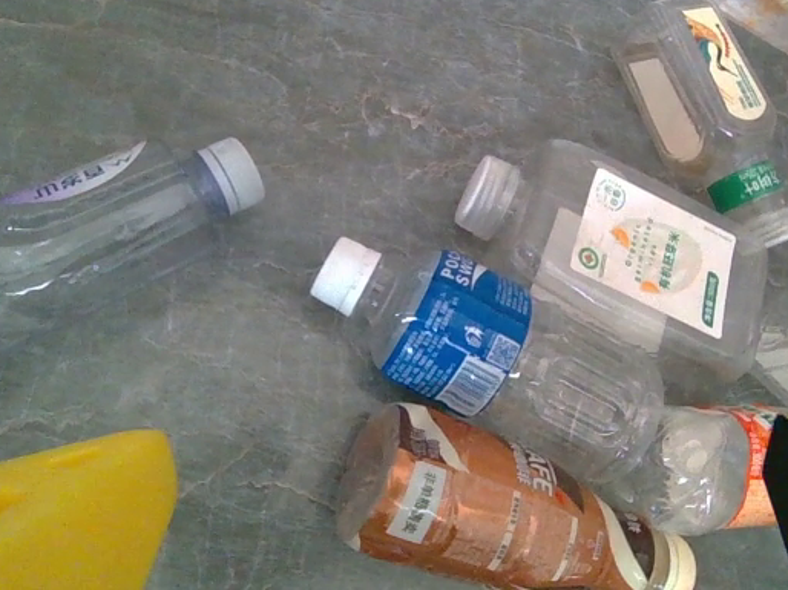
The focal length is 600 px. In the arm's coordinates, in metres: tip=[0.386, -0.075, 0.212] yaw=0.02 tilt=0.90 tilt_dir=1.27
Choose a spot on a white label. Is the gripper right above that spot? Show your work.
White label: at (636, 253)
Where the gripper would land: (311, 459)
Error right in the picture ≈ 0.144 m
Error up in the picture ≈ 0.094 m
Picture right, in the arm's axes = (cos(yaw), sin(yaw)) = (cos(0.02), sin(0.02)) = (1.000, 0.020)
Picture up, in the arm's axes = (-sin(yaw), cos(yaw)) = (-0.020, 1.000)
Move = error right × picture right + error up × picture up = 0.144 × (1.000, 0.020) + 0.094 × (-0.020, 1.000) = (0.142, 0.097) m
New position = tip + move = (0.386, -0.075) + (0.142, 0.097) = (0.528, 0.022) m
Distance to move = √(0.142² + 0.097²) = 0.172 m
Lined up (within 0.02 m)? 0.172 ≥ 0.02, so no
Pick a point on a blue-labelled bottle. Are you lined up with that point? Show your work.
Blue-labelled bottle: at (483, 345)
Where the gripper would land: (311, 459)
Error right in the picture ≈ 0.058 m
Error up in the picture ≈ 0.043 m
Picture right, in the arm's axes = (cos(yaw), sin(yaw)) = (cos(0.02), sin(0.02)) = (1.000, 0.020)
Picture up, in the arm's axes = (-sin(yaw), cos(yaw)) = (-0.020, 1.000)
Move = error right × picture right + error up × picture up = 0.058 × (1.000, 0.020) + 0.043 × (-0.020, 1.000) = (0.057, 0.044) m
New position = tip + move = (0.386, -0.075) + (0.057, 0.044) = (0.443, -0.031) m
Distance to move = √(0.057² + 0.044²) = 0.072 m
Lined up (within 0.02 m)? 0.072 ≥ 0.02, so no
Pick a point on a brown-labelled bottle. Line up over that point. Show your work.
Brown-labelled bottle: at (499, 506)
Where the gripper would land: (311, 459)
Error right in the picture ≈ 0.064 m
Error up in the picture ≈ -0.017 m
Picture right, in the arm's axes = (cos(yaw), sin(yaw)) = (cos(0.02), sin(0.02)) = (1.000, 0.020)
Picture up, in the arm's axes = (-sin(yaw), cos(yaw)) = (-0.020, 1.000)
Move = error right × picture right + error up × picture up = 0.064 × (1.000, 0.020) + (-0.017) × (-0.020, 1.000) = (0.064, -0.016) m
New position = tip + move = (0.386, -0.075) + (0.064, -0.016) = (0.450, -0.091) m
Distance to move = √(0.064² + (-0.016)²) = 0.066 m
Already lined up (within 0.02 m)? 0.066 ≥ 0.02, so no
